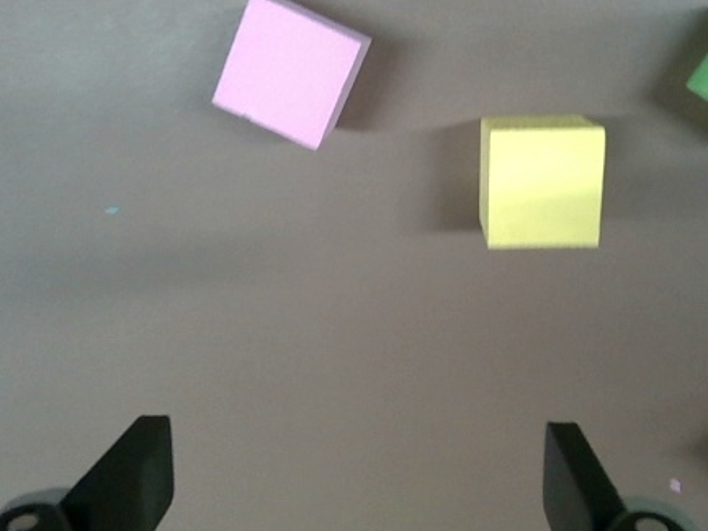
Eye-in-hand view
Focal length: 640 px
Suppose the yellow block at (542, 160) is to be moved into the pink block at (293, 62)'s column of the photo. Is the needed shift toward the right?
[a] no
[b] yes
[a] no

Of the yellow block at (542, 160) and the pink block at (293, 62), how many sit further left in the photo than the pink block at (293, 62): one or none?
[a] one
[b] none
[b] none

